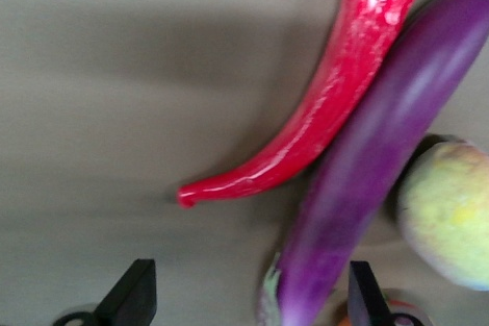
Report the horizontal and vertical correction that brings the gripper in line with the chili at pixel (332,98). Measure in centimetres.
Right 3.5 cm, up 7.2 cm.
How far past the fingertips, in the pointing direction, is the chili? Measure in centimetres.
2.8 cm.
